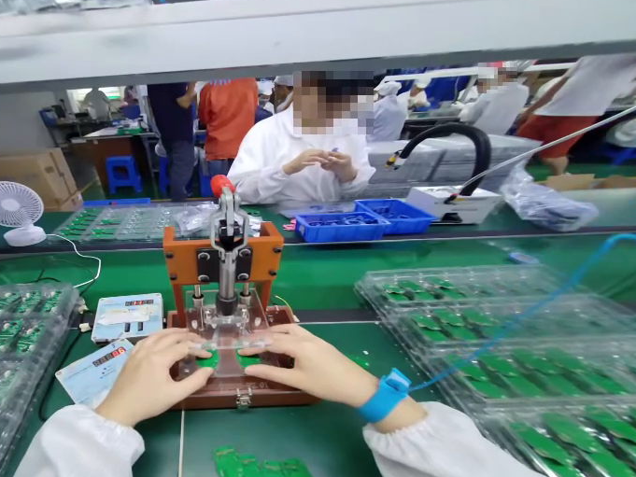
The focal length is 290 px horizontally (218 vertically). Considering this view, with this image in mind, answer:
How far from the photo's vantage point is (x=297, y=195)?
1.182 metres

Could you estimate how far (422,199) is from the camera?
107.7 centimetres

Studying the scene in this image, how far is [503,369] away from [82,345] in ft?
2.004

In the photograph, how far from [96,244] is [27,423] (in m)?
0.593

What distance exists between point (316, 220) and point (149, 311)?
0.615 m

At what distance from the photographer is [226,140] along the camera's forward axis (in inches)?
96.58

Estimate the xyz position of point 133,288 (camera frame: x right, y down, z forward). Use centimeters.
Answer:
(-36.3, 13.0, 51.8)

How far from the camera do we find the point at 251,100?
2317mm

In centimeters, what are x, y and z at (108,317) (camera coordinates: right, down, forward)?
(-33.5, 17.1, 39.4)

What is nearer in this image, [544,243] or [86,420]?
[86,420]

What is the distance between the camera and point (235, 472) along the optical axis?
26.1 cm

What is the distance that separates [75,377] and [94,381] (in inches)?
1.24

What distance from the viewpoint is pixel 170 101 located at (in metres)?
2.236

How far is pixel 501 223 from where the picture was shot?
1.153 metres

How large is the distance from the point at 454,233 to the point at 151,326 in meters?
0.935

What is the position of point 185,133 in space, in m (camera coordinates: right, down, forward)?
(-1.063, -1.186, 2.435)

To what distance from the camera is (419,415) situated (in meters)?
0.296

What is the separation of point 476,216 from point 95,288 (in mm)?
1082

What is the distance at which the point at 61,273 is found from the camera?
0.526 m
